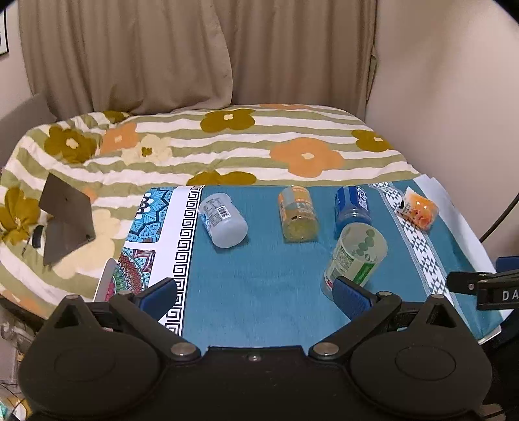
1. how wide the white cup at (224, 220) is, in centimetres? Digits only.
5.6
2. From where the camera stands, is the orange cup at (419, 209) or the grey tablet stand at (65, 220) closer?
orange cup
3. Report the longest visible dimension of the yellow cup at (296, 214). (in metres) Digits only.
0.096
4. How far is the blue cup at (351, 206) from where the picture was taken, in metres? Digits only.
0.374
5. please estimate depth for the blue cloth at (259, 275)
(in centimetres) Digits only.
35.7
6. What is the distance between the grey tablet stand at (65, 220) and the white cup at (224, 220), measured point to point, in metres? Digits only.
0.542
